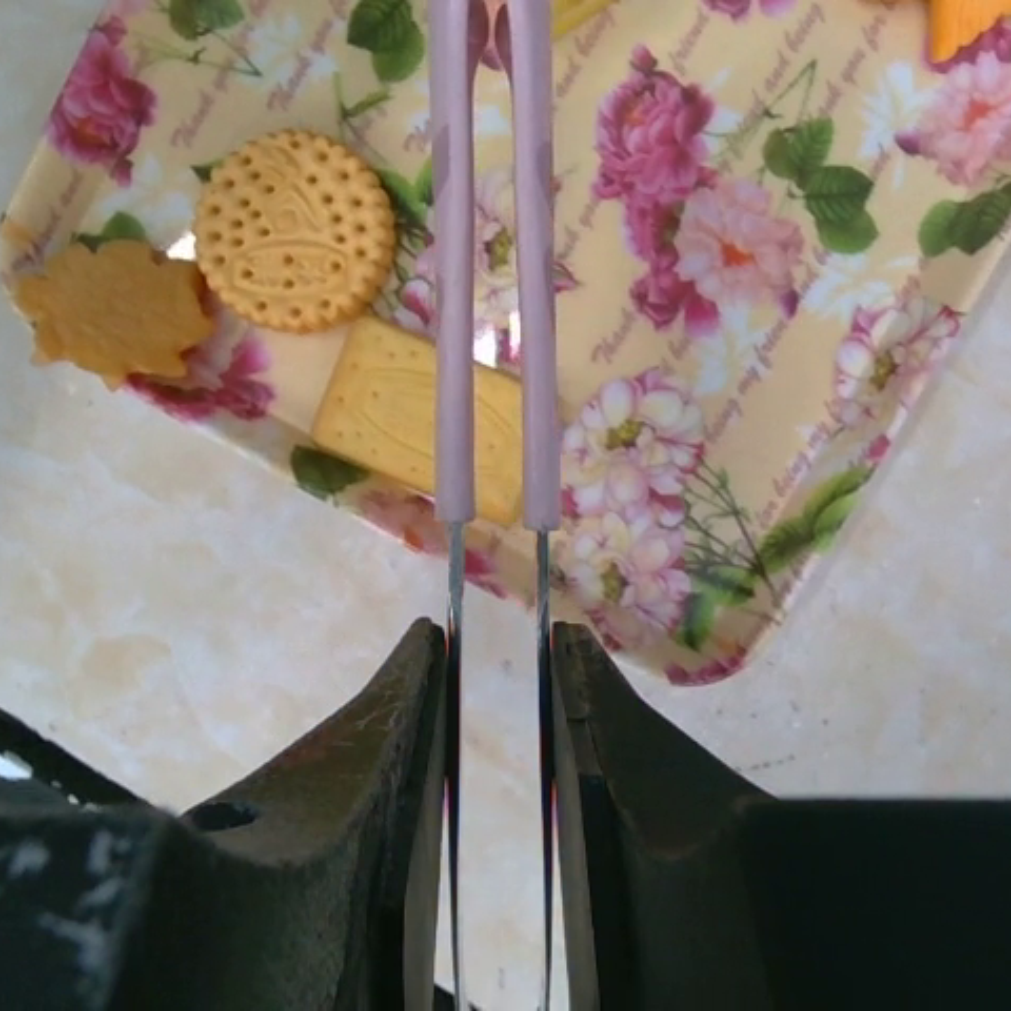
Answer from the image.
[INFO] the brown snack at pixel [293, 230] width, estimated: 48mm
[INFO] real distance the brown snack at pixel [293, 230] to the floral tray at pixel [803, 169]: 126mm
